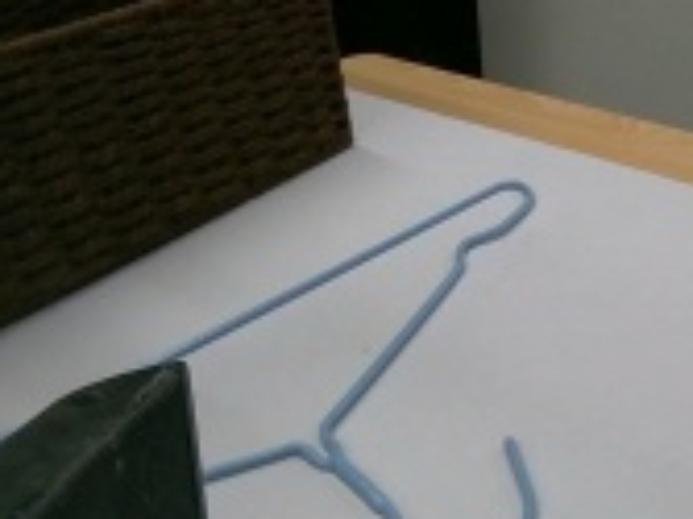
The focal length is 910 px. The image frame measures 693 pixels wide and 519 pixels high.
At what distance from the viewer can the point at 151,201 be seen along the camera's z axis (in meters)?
0.513

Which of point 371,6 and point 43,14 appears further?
point 371,6

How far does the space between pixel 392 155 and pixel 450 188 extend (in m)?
0.065

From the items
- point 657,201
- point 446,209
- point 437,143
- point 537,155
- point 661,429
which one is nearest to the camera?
point 661,429

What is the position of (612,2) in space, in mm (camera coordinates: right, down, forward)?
(469, -456, 1576)

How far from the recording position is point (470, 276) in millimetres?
443

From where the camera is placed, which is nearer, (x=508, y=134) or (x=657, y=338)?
(x=657, y=338)

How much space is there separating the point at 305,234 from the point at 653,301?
199 millimetres

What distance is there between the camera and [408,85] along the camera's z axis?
0.705m

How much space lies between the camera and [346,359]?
40.5 centimetres

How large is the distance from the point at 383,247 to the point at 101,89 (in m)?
0.155

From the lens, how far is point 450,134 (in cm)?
58.5

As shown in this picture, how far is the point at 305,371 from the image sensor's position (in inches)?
15.87

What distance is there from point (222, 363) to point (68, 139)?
14.0 cm

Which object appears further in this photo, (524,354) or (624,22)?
(624,22)

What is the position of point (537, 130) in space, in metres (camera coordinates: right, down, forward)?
(0.128, -0.087, 0.602)

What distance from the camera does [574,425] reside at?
1.106ft

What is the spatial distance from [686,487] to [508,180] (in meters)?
0.256

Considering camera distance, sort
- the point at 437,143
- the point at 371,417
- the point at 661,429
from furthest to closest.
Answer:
the point at 437,143
the point at 371,417
the point at 661,429

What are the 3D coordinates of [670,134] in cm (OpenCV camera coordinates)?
(20.7, -8.1, 56.0)

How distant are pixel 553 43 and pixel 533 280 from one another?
4.505 ft

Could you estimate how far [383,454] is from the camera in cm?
34.8

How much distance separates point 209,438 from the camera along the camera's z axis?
37.9 centimetres
